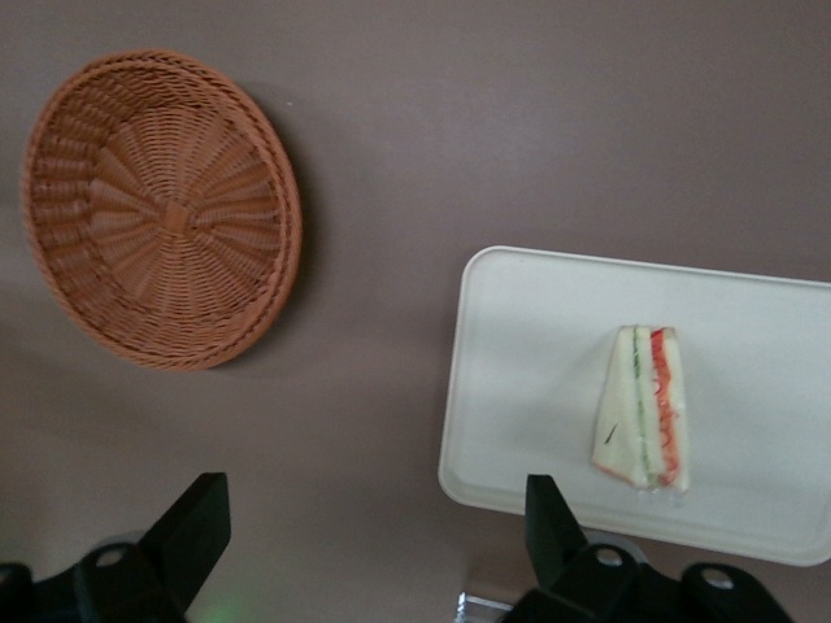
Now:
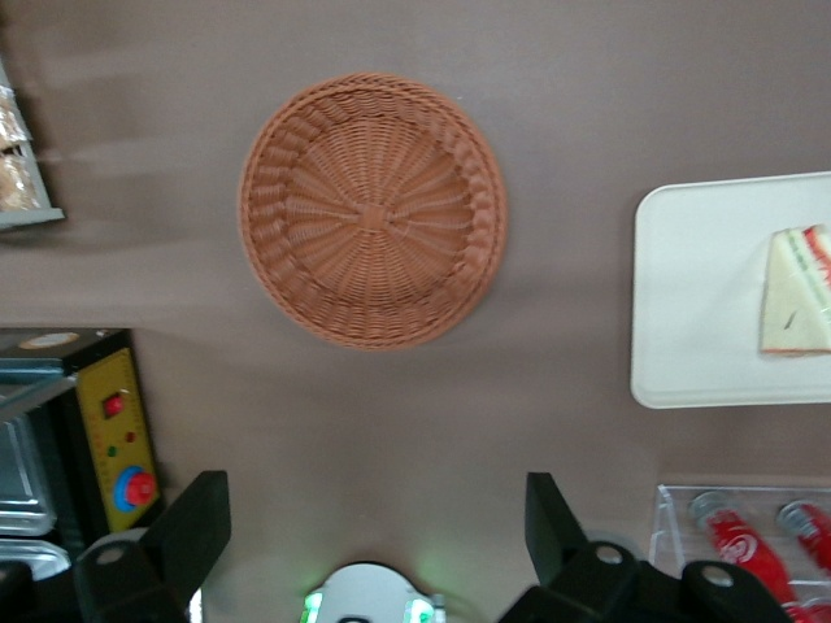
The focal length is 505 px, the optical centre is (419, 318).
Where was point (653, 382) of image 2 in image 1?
[466, 471]
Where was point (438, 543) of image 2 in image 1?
[215, 602]
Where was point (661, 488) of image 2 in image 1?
[461, 599]
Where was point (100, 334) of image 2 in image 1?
out of view
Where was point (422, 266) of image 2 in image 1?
[224, 284]
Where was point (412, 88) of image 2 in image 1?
[212, 78]
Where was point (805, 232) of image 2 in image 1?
[653, 334]
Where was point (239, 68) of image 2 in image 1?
[64, 25]
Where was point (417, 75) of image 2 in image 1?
[247, 70]
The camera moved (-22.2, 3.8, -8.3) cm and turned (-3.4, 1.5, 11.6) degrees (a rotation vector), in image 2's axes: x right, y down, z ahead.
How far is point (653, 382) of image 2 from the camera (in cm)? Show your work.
Same point in image 1: (466, 471)
Lens distortion: small
With the camera's turn undone = (466, 471) rotated by (3.4, -1.5, -11.6) degrees = (478, 428)
Shift in x = 478 - 653 = -175 px
Pixels from centre = 478 - 419 = 59 px
Depth = (focal length * move right - pixels from centre * move ahead) / shift = (505 * (-22.2) - 59 * (-8.3)) / (-175) = (-11211 - (-489.7)) / (-175) = -10721.3 / (-175) = 61.3 cm
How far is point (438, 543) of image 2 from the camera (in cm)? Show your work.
Same point in image 1: (215, 602)
Lens distortion: small
With the camera's turn undone = (215, 602) rotated by (3.4, -1.5, -11.6) degrees = (264, 602)
Shift in x = 264 - 438 = -174 px
Pixels from centre = 264 - 419 = -155 px
Depth = (focal length * move right - pixels from centre * move ahead) / shift = (505 * (-22.2) - (-155) * (-8.3)) / (-174) = (-11211 - 1286.5) / (-174) = -12497.5 / (-174) = 71.8 cm
